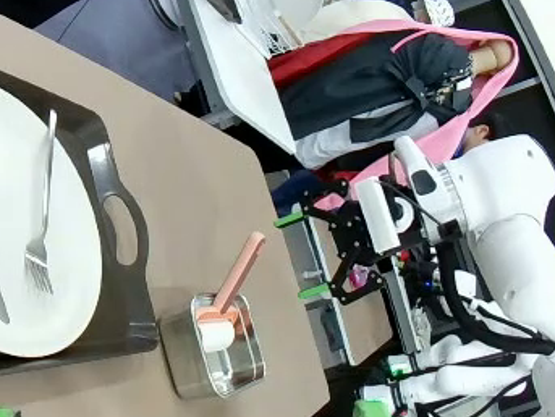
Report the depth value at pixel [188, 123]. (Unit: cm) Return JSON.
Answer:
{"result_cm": 100.9}
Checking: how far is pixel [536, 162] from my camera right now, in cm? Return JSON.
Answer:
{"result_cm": 64.3}
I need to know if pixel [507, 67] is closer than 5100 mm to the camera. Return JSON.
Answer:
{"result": true}
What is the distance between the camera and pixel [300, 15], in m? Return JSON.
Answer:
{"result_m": 2.214}
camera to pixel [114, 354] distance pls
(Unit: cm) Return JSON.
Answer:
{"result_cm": 54.2}
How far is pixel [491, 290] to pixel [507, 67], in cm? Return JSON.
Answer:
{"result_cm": 166.4}
